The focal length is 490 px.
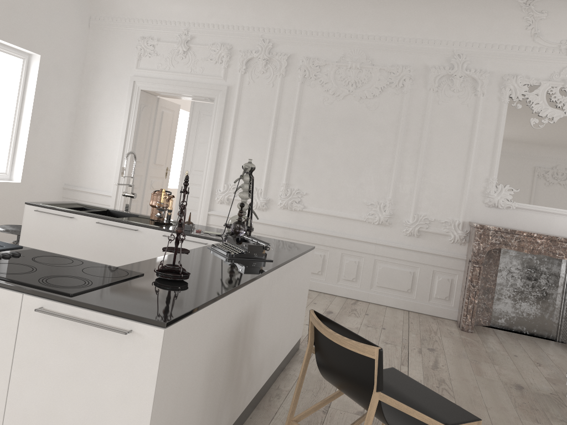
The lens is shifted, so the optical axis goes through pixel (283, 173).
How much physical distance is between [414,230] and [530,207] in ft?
4.55

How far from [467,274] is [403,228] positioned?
3.06ft

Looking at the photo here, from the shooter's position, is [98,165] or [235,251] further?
[98,165]

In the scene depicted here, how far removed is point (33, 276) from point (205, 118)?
5840 mm

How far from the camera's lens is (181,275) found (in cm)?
221

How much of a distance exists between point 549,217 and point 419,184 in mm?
1542

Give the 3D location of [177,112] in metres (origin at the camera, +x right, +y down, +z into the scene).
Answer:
(-1.82, -1.05, 8.42)

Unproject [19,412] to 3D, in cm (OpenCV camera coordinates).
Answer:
(-95, 86, 176)

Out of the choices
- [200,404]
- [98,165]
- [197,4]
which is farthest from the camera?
[98,165]

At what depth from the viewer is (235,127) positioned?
22.6 ft

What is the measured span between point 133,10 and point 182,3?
85cm

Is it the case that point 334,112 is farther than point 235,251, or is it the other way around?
point 334,112

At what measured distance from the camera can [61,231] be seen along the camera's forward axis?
13.5 ft

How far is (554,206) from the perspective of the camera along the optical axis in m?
5.84

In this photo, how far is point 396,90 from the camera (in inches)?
251

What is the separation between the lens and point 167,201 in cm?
437

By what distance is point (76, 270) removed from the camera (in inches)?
83.8

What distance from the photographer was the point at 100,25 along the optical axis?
7526mm

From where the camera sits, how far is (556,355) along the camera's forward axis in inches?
204

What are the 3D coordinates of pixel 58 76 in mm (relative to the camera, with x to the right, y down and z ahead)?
(-3262, -1406, 7111)

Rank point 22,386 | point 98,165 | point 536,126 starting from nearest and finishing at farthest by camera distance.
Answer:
1. point 22,386
2. point 536,126
3. point 98,165

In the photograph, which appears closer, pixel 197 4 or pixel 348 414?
pixel 348 414

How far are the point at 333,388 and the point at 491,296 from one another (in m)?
3.40
